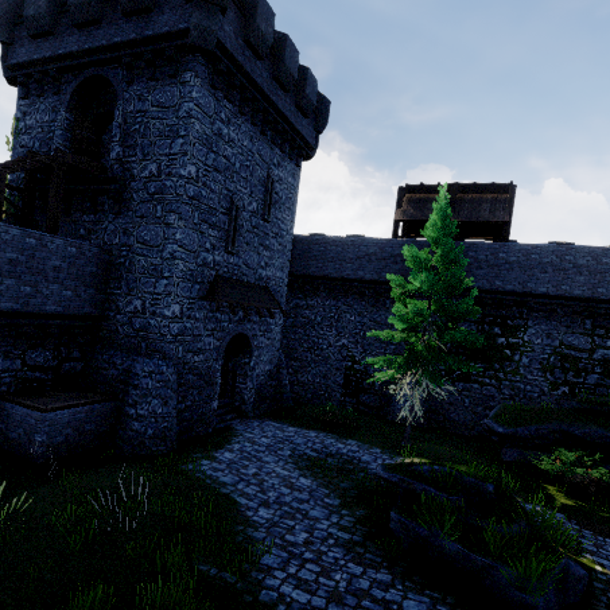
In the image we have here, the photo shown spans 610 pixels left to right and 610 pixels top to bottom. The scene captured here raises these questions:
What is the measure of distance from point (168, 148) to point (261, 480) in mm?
11666

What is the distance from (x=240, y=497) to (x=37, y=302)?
29.3ft

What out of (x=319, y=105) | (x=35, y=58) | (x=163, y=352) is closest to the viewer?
(x=163, y=352)

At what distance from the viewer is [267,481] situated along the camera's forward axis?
12533 mm

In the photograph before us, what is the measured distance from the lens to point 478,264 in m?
24.2

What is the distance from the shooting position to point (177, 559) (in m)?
7.56

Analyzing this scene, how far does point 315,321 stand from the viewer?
27.9 metres

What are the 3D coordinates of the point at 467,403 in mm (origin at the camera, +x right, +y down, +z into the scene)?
(8977, 5527, 24329)

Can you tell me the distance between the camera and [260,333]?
21.4 m

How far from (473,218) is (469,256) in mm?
2122

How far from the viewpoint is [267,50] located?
17.6 meters

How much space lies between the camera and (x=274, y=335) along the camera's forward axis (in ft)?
75.3

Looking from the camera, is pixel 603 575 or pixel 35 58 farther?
pixel 35 58

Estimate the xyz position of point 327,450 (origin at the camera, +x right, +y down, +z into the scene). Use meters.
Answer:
(0.87, 5.72, 16.66)

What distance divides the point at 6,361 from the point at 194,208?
26.4ft

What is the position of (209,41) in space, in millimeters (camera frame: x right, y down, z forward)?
(-3270, -8887, 14840)

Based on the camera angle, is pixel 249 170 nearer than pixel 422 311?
No

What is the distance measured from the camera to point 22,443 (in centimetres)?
1200

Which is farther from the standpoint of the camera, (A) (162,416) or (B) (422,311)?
(B) (422,311)

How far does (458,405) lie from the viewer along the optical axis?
80.4 feet

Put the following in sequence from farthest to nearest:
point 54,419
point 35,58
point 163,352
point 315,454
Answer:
1. point 35,58
2. point 315,454
3. point 163,352
4. point 54,419

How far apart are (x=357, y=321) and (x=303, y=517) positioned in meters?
17.2

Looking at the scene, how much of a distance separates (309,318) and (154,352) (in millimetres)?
14243
